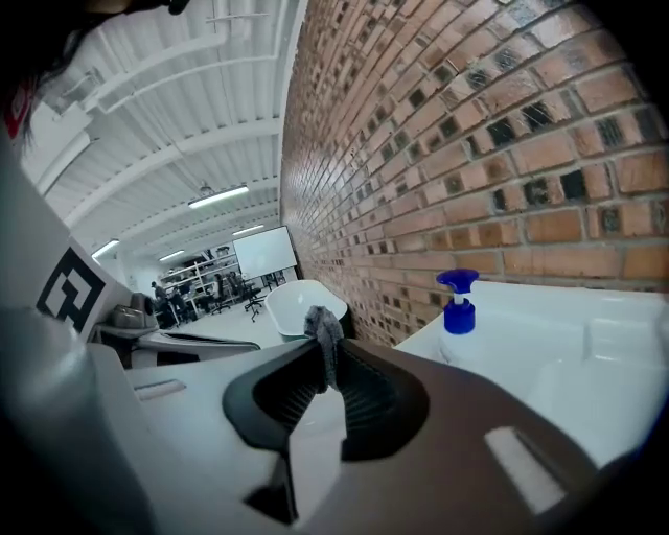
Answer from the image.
Would you say the grey cloth near (x=326, y=342) is behind pixel (x=436, y=327), depth-wise, from the camera's view? Format: JSON
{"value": false}
Would you say pixel (x=349, y=312) is behind pixel (x=473, y=213), depth-wise, from the camera's view? Format: JSON
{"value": true}
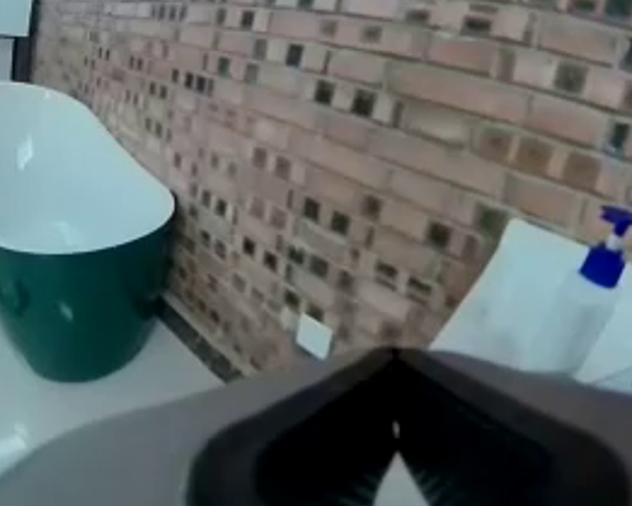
Would you say the soap dispenser near (x=594, y=282) is behind pixel (x=35, y=255), depth-wise, from the camera's view? Format: JSON
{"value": false}
Would you say pixel (x=267, y=54) is behind pixel (x=470, y=214), depth-wise, from the camera's view? Format: JSON
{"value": true}
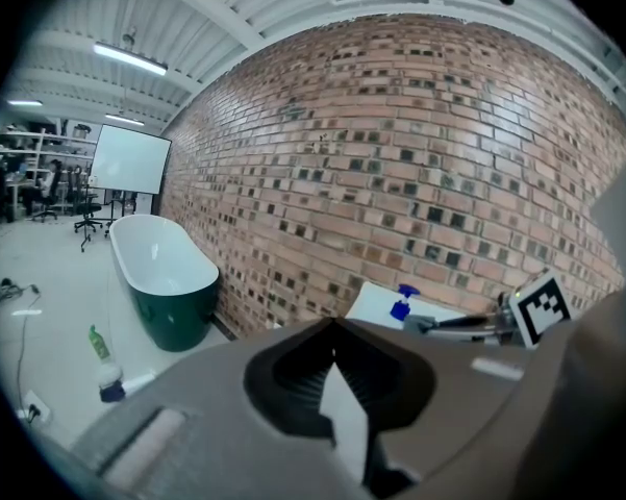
Would you say pixel (x=362, y=107) is behind pixel (x=186, y=184), depth-wise, from the camera's view? Format: JSON
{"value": false}
Would you say the dispenser near (x=402, y=303) is behind pixel (x=223, y=152), depth-wise, from the camera's view? Format: JSON
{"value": false}
